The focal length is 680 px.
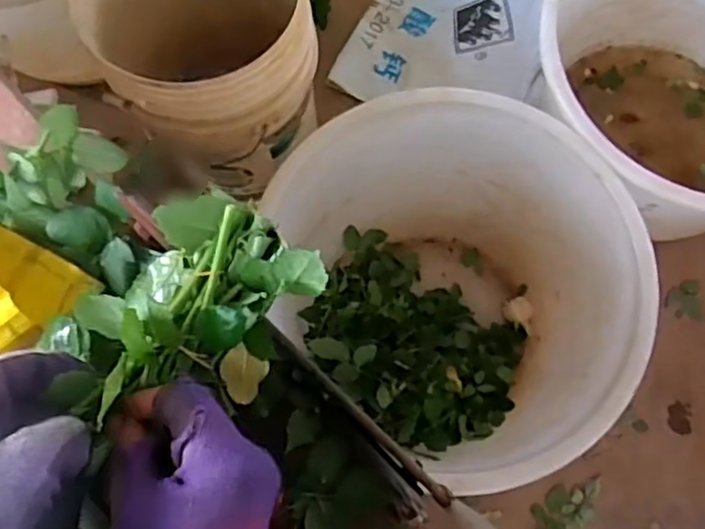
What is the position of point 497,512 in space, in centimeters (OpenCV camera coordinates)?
(25.3, 42.9, 115.6)

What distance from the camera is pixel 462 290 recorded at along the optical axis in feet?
3.974

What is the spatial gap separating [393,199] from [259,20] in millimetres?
373

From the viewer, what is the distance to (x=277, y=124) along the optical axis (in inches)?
41.40

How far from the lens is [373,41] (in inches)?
53.34

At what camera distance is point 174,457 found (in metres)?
0.314

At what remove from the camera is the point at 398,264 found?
121.9 centimetres

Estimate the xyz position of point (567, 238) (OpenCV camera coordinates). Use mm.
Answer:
(340, -42, 1040)

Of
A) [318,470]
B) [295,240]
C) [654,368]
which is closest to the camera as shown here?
[318,470]

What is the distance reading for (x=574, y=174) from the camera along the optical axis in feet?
3.097

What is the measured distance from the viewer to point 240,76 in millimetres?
909

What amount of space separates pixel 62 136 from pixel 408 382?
66.5cm

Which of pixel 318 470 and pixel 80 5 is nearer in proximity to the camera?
pixel 318 470

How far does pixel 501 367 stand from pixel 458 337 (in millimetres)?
91

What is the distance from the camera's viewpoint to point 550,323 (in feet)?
3.661

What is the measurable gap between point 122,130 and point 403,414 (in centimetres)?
79.7

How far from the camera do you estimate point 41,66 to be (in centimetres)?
116.3

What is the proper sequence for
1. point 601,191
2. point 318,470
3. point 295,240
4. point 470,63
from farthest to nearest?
point 470,63, point 295,240, point 601,191, point 318,470

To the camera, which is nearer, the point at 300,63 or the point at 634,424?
the point at 300,63

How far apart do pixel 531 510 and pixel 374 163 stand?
2.123 ft

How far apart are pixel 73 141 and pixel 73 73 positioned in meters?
0.808

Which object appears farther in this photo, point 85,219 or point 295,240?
point 295,240

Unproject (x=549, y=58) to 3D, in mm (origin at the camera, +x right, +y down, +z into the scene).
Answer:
(285, -298, 952)
